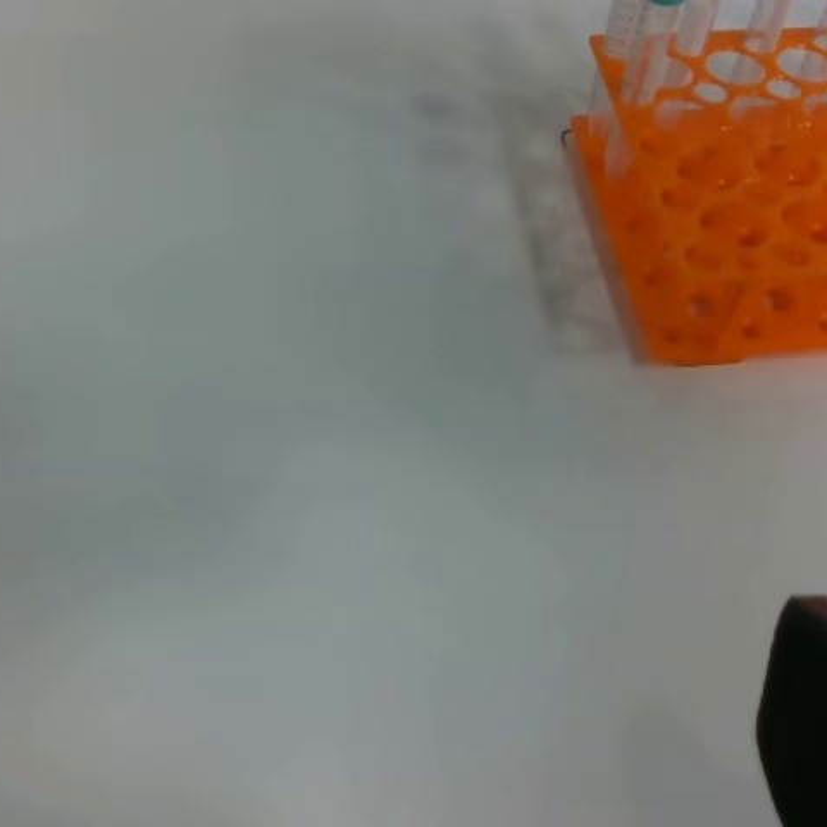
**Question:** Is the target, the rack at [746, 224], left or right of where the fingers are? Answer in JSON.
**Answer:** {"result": "right"}

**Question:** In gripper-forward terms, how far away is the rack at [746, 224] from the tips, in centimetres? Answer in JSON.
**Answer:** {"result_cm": 27.9}

